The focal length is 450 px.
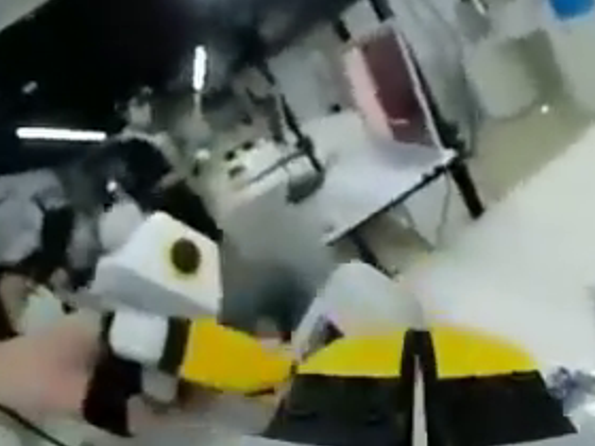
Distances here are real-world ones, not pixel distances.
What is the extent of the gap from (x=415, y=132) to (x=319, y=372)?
727 mm

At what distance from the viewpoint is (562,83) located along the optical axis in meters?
2.67

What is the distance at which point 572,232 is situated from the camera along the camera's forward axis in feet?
1.81

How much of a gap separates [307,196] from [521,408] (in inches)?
35.91

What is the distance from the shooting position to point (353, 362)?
0.317ft

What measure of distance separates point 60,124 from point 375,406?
489.9 cm

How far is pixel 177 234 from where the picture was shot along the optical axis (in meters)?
0.28

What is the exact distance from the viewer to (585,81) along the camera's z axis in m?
2.40

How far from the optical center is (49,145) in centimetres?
419.9

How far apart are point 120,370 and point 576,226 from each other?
0.59 meters

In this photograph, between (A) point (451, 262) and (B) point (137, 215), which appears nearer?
(B) point (137, 215)

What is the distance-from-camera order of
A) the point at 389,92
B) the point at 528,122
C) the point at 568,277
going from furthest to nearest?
the point at 528,122 > the point at 389,92 > the point at 568,277

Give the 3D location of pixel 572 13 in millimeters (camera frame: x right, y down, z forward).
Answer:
(1818, -1386, 2369)

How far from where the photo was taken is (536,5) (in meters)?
2.69

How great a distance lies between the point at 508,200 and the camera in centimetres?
75.3

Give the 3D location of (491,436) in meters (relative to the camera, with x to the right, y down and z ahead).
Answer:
(0.029, 0.038, 0.065)

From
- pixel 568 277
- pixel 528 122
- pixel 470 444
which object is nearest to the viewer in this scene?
pixel 470 444

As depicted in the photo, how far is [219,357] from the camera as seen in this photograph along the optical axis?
0.17 m

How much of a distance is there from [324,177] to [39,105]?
4258 millimetres

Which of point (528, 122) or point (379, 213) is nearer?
point (379, 213)

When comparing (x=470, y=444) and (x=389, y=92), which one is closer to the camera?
(x=470, y=444)

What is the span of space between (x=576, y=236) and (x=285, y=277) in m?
1.46

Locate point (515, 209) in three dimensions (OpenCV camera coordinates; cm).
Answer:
(37.1, -1.5, 71.2)
